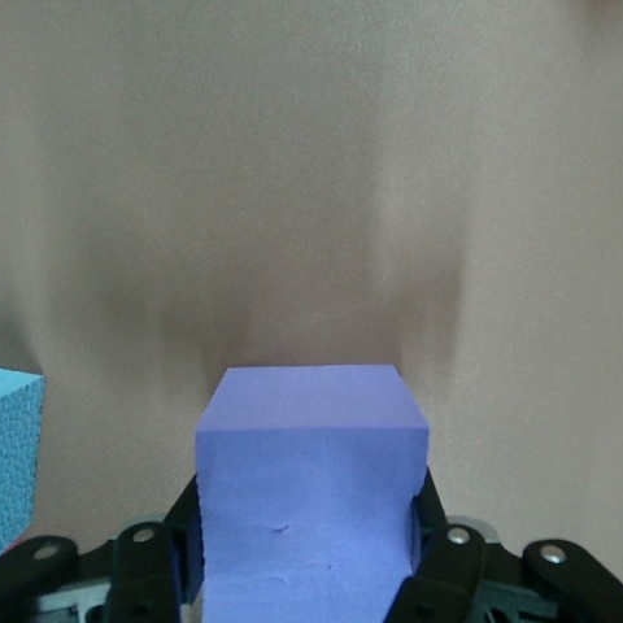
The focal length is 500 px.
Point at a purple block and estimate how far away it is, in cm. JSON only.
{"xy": [313, 453], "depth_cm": 12.7}
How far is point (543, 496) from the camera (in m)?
0.20
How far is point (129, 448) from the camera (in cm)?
18.7
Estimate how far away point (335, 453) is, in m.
0.13
